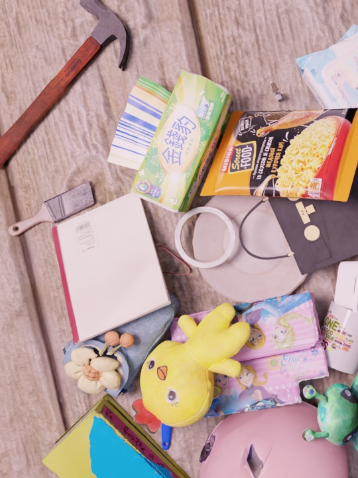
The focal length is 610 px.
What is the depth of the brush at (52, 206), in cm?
95.3
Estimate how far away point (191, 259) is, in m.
0.915
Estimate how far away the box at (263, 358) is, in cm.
90.9
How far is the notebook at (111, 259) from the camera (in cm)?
90.1
